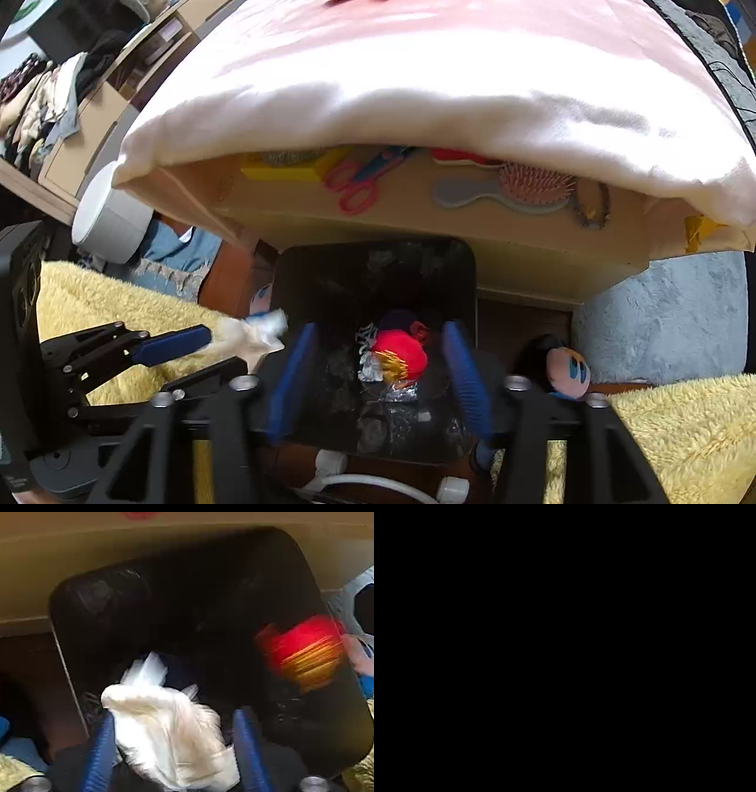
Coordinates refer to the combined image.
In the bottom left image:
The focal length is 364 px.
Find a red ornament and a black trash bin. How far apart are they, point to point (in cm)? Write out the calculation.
Red ornament: at (301, 650), depth ≈ 24.7 cm
Black trash bin: at (177, 583), depth ≈ 25.0 cm
Gap in the image plane ≈ 10.0 cm
Depth gap = 25.0 - 24.7 = 0.3 cm
Distance = √(gap in the image plane² + depth gap²) = √(10.0² + 0.3²) = 10.0 cm
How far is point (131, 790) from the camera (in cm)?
20.1
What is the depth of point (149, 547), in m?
0.274
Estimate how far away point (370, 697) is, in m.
0.386
